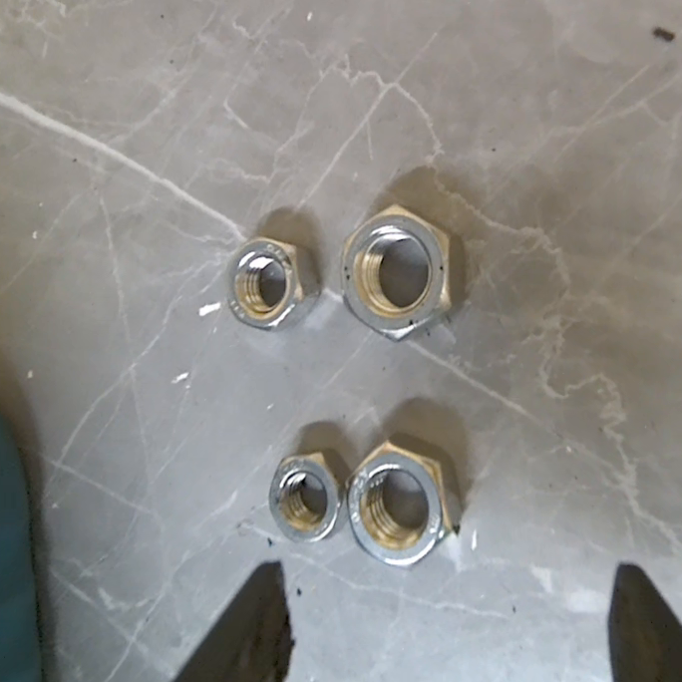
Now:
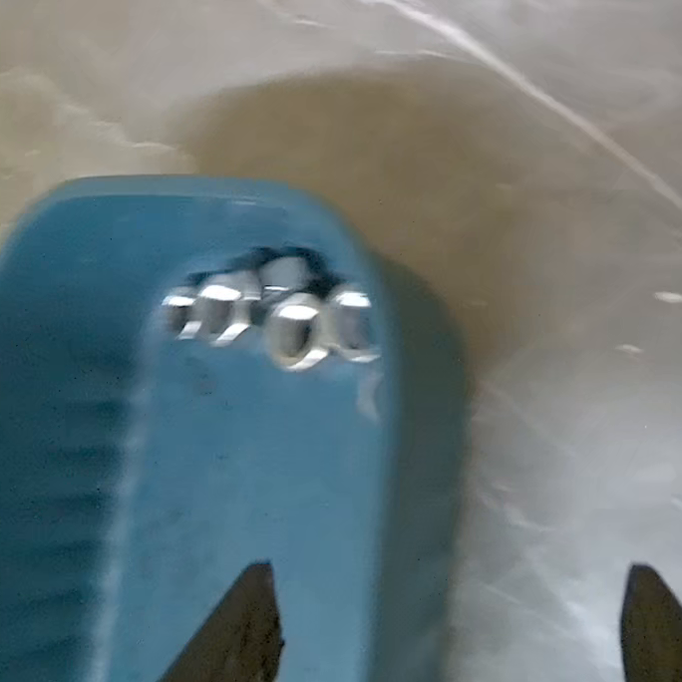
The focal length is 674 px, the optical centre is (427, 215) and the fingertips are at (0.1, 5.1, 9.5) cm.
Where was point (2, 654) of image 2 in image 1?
out of view
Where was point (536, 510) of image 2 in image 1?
[126, 586]
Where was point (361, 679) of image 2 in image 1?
out of view
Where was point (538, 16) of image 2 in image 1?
[35, 34]
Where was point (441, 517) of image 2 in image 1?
out of view
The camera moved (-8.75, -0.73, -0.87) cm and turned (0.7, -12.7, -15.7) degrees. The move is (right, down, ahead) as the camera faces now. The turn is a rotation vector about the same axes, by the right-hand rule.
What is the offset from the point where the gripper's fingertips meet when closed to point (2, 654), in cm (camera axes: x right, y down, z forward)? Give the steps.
Match in image 1: out of view, so can't triangulate
Estimated depth ≈ 22.8 cm
Right of the camera ≈ -14.5 cm
Down from the camera ≈ 13.9 cm
From the fingertips = (right, down, depth) - fingertips = (-14.5, 13.9, 22.8) - (0.1, 5.1, 9.5) = (-14.6, 8.8, 13.3) cm
Between the fingers? no
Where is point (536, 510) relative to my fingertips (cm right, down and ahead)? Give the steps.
Match in image 1: (126, 586)
Lens distortion: small
Without the rotation = (126, 586) rotated by (-0.7, 12.7, 15.7) degrees = (208, 497)
Parallax in x = 208 - 536 = -328 px
Pixels from centre = 208 - 427 = -219 px
Depth = (focal length · move right - pixels from centre · move ahead) / parallax = (674 · (-8.75) - (-219) · (-0.87)) / (-328) = (-5897.5 - 190.53) / (-328) = -6088.03 / (-328) = 18.6 cm
Right of the camera ≈ 3.0 cm
Down from the camera ≈ 7.6 cm
From the fingertips = (right, down, depth) - fingertips = (3.0, 7.6, 18.6) - (0.1, 5.1, 9.5) = (2.9, 2.5, 9.1) cm
Between the fingers? no
